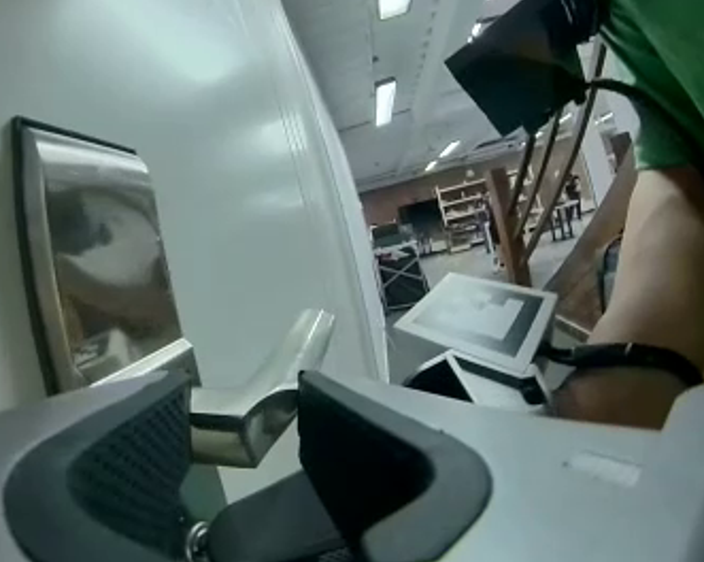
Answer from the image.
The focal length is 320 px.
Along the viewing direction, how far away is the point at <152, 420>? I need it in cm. Approx. 7.1 cm
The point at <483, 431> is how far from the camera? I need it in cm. Approx. 6.4 cm
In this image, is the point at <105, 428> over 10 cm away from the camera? No
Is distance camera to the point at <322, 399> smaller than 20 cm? Yes
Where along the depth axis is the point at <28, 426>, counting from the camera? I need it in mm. Approx. 44 mm
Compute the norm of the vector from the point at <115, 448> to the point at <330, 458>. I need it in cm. Approx. 5.2 cm
